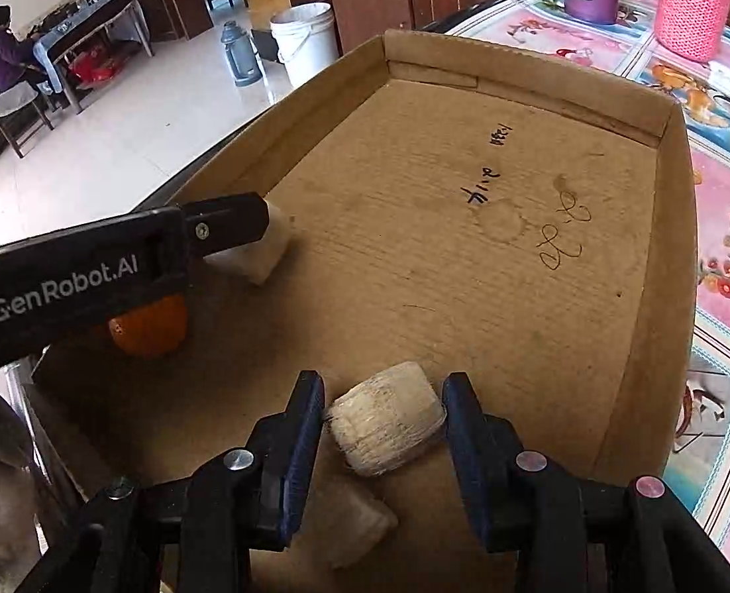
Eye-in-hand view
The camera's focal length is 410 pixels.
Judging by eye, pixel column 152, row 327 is 14.6 centimeters from the camera.
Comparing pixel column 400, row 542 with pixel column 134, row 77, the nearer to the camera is pixel column 400, row 542.
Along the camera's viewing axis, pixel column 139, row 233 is 7.4 centimeters out.
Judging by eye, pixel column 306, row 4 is 164.5 centimeters from the camera.
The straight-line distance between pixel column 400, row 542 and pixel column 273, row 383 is 7.5 centimeters.
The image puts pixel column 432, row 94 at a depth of 24.3 centimeters.
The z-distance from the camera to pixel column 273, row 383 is 15.1 centimeters.
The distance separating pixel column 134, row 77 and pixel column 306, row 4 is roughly 179.1 centimeters.
